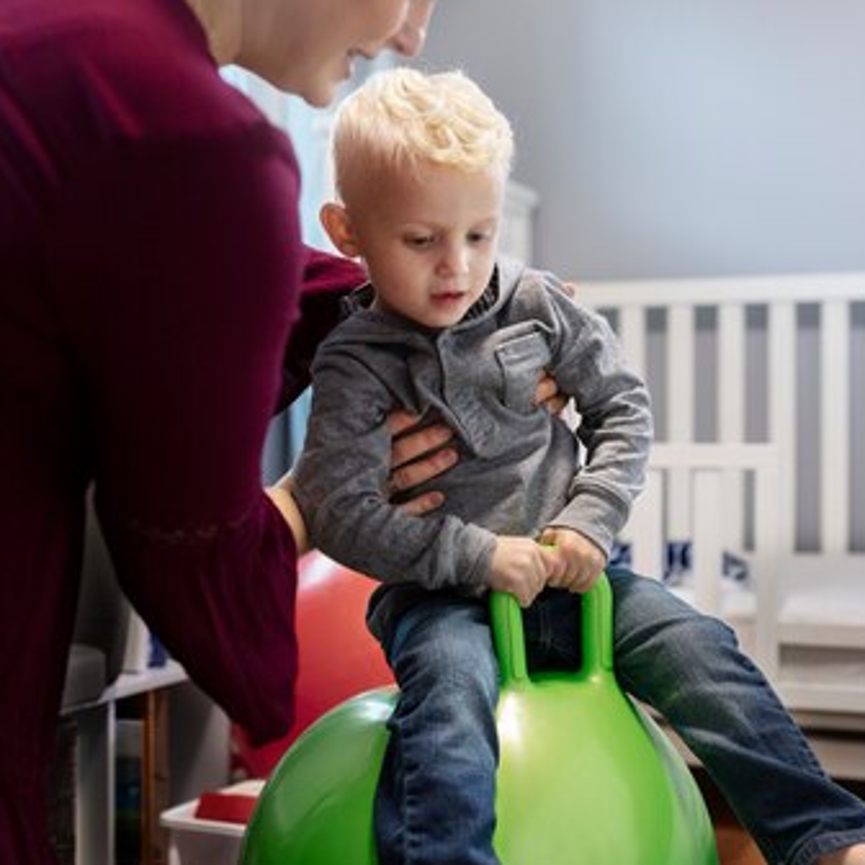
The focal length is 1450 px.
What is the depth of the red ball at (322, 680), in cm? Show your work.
Opposite edges: (345, 569), (260, 780)
Physical size ≈ 26.8 cm
Size in the image = sqrt((345 - 260)^2 + (780 - 569)^2) = 227 px
Depth = focal length * physical size / size in the image = 1450 * 26.8 / 227 = 171.2 cm
